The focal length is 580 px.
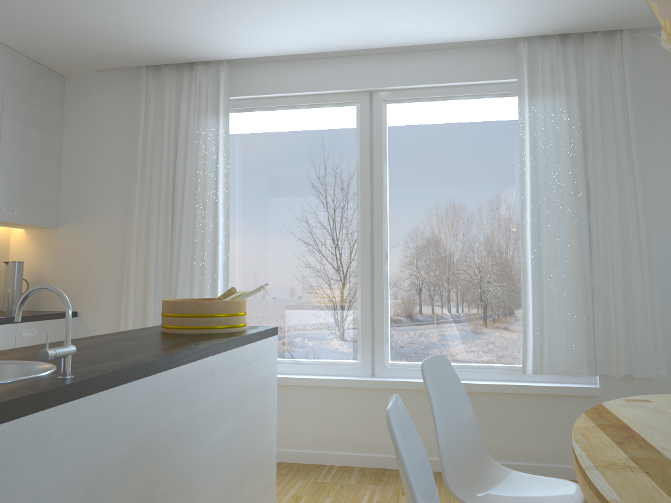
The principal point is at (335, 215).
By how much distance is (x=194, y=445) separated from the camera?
1.88m

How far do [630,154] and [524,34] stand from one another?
3.22ft

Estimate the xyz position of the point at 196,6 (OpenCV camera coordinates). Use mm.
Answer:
(-782, -1172, 3255)

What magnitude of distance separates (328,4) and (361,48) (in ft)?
2.15

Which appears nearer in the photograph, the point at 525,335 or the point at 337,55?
the point at 525,335

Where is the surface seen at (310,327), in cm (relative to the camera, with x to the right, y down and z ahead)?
(-17, 76, 392)

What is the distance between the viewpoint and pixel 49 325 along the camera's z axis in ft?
12.7

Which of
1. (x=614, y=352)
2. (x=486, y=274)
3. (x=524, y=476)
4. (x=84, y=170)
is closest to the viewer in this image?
(x=524, y=476)

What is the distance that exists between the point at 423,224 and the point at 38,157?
2.73m

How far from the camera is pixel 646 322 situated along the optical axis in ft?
11.1

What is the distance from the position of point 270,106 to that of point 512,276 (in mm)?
2013

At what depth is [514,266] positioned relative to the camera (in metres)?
3.71

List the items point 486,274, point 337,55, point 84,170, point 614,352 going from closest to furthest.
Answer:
1. point 614,352
2. point 486,274
3. point 337,55
4. point 84,170

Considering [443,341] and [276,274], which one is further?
[276,274]

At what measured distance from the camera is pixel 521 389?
3489 mm

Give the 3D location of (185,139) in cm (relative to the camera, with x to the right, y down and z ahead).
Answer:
(-106, -53, 407)

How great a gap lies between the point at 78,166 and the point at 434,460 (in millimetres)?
3219

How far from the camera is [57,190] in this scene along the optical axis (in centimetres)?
428

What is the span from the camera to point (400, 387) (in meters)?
3.63

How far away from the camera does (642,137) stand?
3559mm

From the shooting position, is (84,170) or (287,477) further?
(84,170)

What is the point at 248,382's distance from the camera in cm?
239

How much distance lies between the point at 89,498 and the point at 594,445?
130 cm
